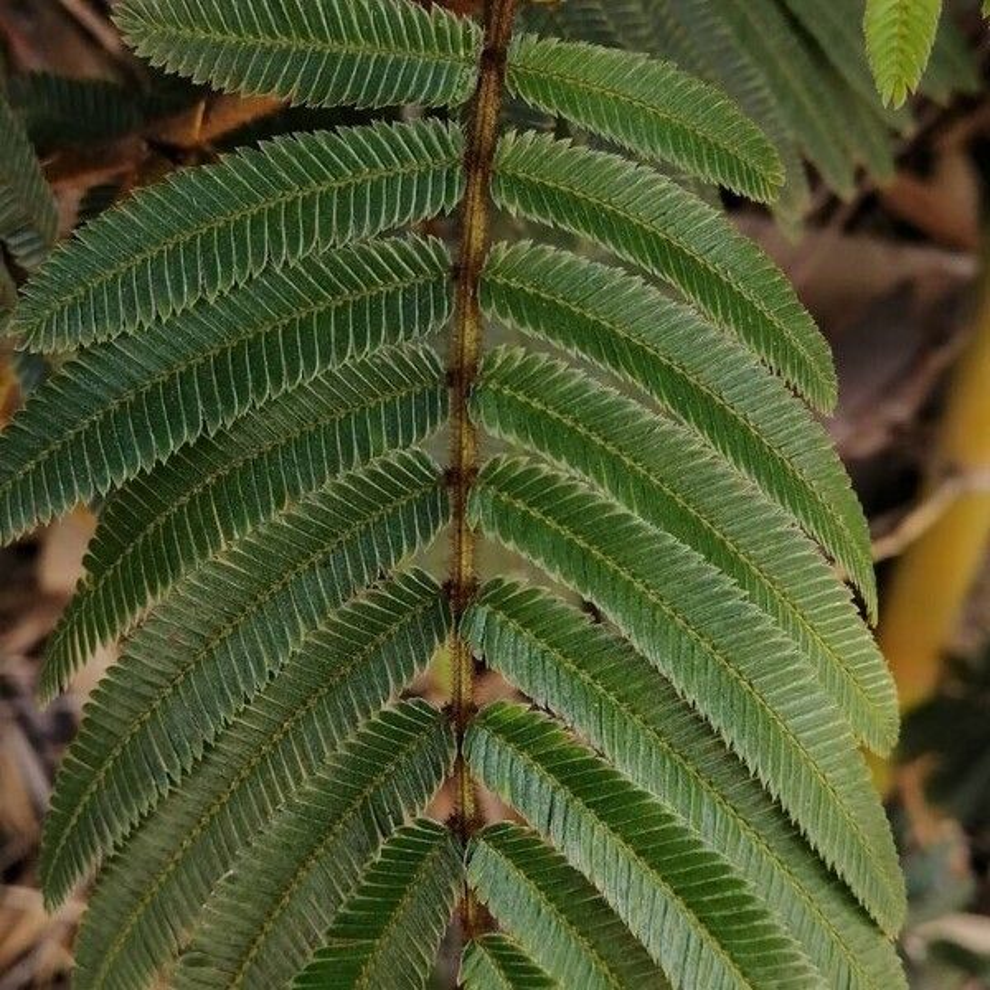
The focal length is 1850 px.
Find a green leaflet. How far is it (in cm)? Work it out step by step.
Location: (707, 660)
Edge pixels: (512, 459), (901, 921)
Size in the image = sqrt((901 - 512)^2 + (921 - 459)^2) = 604 px
Actual size: about 5.2 cm
Depth = focal length * actual size / size in the image = 1850 * 5.2 / 604 = 15.9 cm
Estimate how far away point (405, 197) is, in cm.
17.0
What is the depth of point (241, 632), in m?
0.161
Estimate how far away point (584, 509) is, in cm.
16.2
